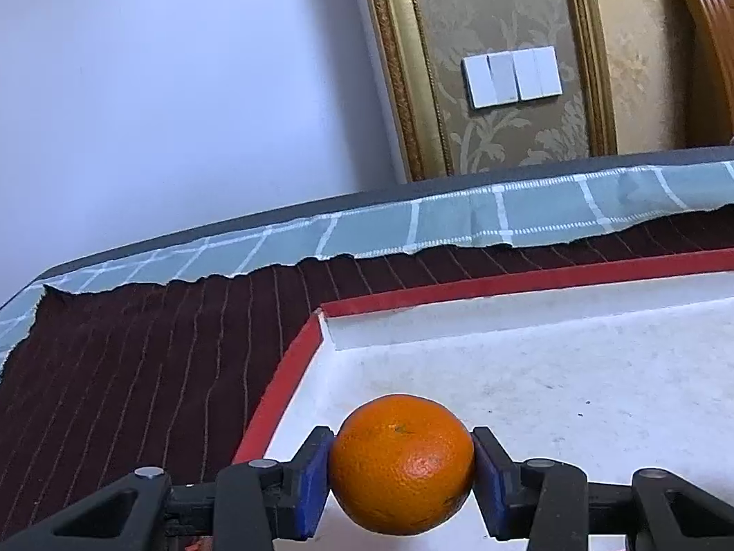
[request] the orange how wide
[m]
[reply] I'd estimate 0.038 m.
